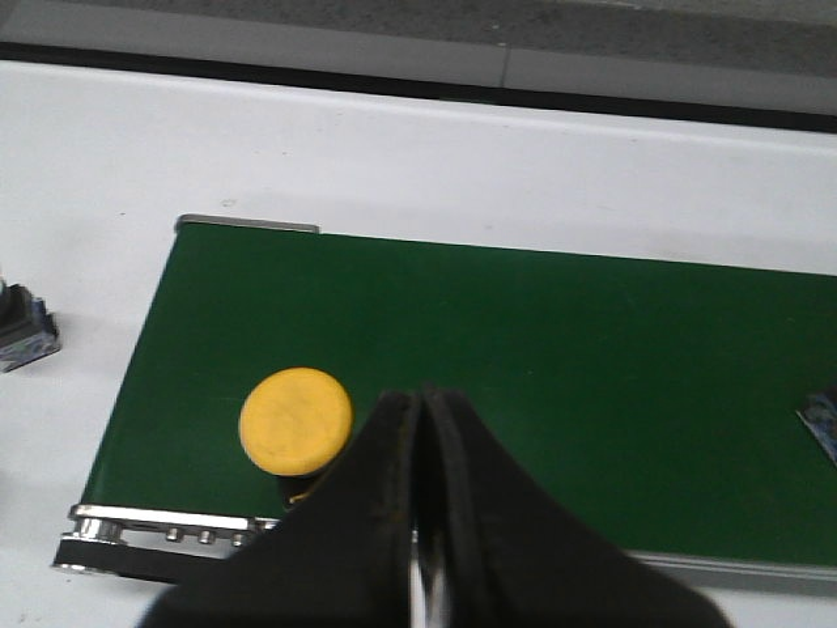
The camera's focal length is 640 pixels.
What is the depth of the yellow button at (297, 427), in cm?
22.2
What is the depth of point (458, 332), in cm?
31.8
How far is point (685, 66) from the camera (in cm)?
45.6
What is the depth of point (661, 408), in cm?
30.0
